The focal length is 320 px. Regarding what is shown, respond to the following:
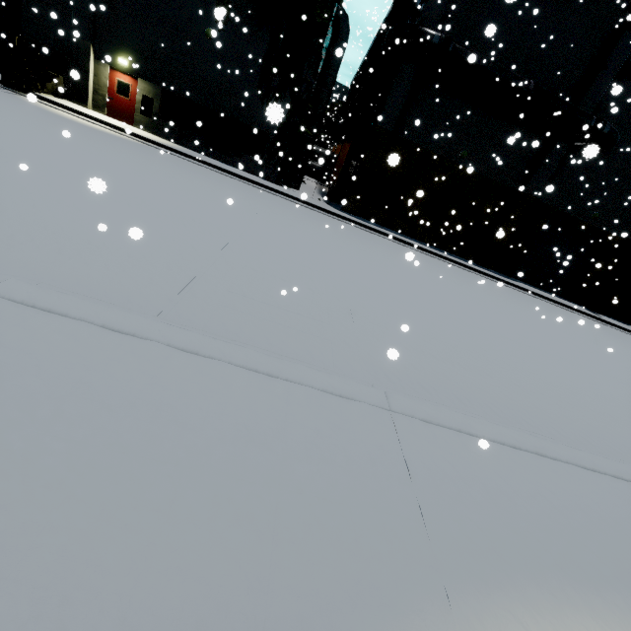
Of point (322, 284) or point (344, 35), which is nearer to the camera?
point (322, 284)

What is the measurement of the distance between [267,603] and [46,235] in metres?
5.66

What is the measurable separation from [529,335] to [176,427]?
458 inches

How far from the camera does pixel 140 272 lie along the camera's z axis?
4.87 metres

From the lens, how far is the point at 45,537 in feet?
5.41

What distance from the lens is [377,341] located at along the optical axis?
584 cm

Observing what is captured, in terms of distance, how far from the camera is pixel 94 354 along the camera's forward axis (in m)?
2.80

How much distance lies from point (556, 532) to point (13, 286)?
577 centimetres

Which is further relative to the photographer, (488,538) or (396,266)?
(396,266)

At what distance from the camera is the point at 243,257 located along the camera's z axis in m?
7.04

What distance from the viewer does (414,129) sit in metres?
18.4

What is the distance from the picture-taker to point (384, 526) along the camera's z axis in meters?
2.39

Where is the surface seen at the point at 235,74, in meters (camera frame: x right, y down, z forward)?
(-4.29, -12.86, 16.83)

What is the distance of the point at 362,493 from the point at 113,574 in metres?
1.72

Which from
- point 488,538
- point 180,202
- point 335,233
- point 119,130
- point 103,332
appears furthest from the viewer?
point 119,130

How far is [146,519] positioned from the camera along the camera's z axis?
188 centimetres

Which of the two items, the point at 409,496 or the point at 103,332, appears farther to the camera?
the point at 103,332

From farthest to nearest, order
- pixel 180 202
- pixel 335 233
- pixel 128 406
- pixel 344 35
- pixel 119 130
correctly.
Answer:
pixel 344 35 → pixel 119 130 → pixel 335 233 → pixel 180 202 → pixel 128 406

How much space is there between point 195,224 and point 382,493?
732cm

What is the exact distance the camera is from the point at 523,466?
3.68 m

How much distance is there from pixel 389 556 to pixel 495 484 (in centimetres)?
167

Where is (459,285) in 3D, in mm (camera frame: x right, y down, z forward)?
(6381, -1328, 13938)

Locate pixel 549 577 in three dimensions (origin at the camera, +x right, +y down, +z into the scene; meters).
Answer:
(1.89, 2.11, 2.54)
